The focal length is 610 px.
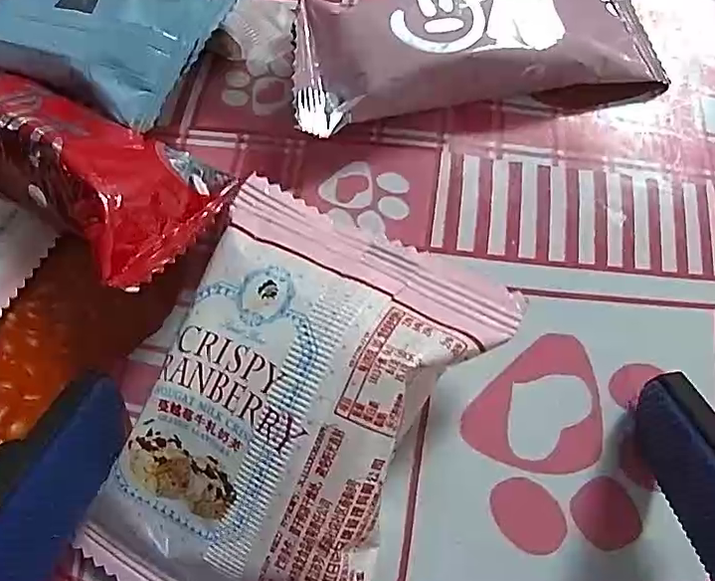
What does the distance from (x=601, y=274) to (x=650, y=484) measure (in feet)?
0.145

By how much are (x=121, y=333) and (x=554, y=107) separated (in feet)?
0.354

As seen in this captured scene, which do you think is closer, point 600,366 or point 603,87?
point 600,366

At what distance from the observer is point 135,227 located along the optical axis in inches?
4.20

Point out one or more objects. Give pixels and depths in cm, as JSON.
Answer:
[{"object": "red packet", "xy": [64, 187], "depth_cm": 10.9}, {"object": "mauve packet", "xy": [471, 48], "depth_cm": 12.0}, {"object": "blue packet", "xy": [93, 38], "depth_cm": 12.3}]

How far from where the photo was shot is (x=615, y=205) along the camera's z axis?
12.3 centimetres

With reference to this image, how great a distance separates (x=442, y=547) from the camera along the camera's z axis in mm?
104

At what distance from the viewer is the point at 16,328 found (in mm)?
120

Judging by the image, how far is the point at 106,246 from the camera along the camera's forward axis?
0.104 m

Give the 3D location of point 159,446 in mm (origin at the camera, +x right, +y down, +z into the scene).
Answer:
(-32, 26, 95)

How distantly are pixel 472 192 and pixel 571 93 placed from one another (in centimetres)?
3.8

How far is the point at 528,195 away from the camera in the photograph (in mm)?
125

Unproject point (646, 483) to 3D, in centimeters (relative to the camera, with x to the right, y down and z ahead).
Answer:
(5.5, 3.9, 10.5)

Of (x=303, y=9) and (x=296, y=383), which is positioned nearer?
(x=296, y=383)

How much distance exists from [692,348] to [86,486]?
0.117 meters

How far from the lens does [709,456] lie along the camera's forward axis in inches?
3.18

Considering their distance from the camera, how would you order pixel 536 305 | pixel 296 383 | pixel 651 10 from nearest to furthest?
1. pixel 296 383
2. pixel 536 305
3. pixel 651 10

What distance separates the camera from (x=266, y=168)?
0.130m
